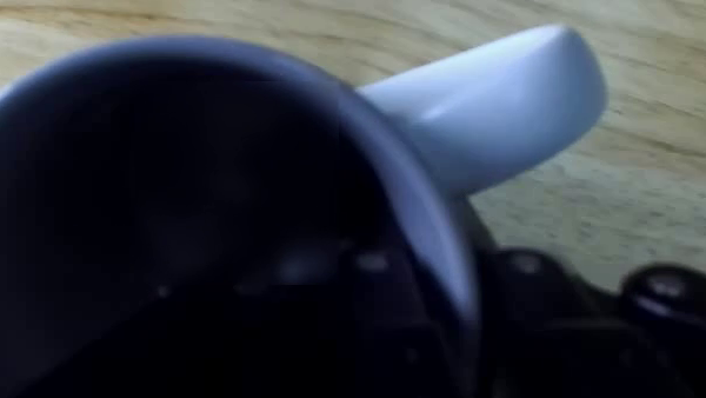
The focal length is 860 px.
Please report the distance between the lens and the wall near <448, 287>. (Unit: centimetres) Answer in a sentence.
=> That's 13.0 centimetres.
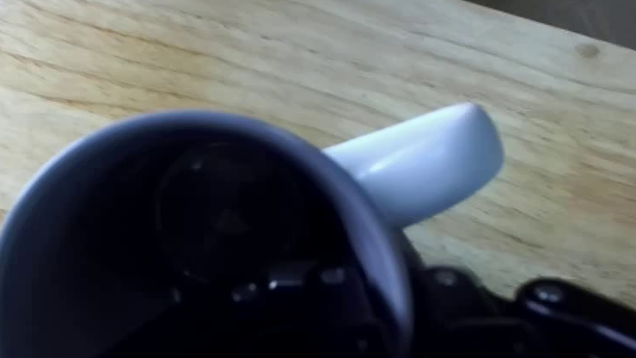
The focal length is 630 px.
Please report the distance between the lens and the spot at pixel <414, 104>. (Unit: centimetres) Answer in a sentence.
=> That's 26.6 centimetres.
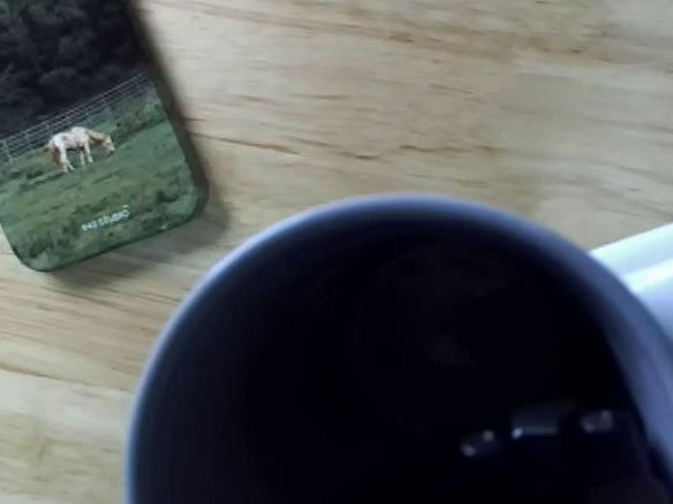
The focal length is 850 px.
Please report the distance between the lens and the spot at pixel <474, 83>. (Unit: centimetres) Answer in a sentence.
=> That's 29.5 centimetres.
